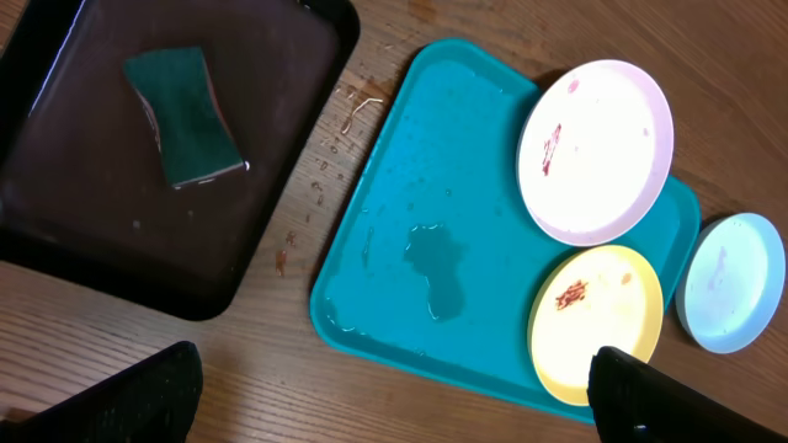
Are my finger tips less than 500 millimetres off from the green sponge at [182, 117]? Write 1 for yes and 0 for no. 1
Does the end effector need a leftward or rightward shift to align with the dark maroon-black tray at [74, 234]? Left.
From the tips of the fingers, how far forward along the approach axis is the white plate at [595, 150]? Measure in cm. 34.1 centimetres.
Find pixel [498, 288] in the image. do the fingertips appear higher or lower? Lower.
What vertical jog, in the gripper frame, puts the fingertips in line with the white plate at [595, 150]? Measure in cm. Down by 4.5 centimetres.
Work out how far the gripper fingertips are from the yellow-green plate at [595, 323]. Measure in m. 0.445 metres.
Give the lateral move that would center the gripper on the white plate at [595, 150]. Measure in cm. Right by 21.1 centimetres.
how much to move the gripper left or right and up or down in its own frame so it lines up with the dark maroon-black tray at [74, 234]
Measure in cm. Left by 23.9 centimetres; down by 6.6 centimetres.
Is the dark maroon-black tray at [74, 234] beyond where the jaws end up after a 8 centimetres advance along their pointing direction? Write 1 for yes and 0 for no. 1
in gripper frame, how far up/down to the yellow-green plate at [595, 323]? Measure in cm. Down by 23.8 centimetres.
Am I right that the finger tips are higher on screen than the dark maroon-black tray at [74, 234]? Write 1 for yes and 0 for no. 0.
